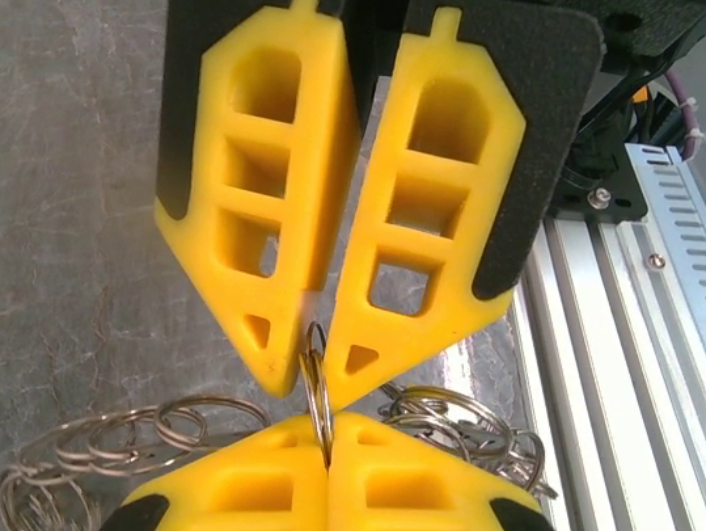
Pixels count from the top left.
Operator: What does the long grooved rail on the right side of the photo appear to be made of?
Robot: Silver-coloured metal
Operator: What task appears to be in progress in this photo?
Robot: Handling rings with two grippers
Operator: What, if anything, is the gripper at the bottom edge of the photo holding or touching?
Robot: It appears to be holding shiny, thin rings between its fingertips.
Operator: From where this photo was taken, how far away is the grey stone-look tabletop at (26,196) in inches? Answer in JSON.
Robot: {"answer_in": 11.0}
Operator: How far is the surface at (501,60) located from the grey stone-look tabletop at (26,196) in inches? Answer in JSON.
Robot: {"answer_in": 11.6}
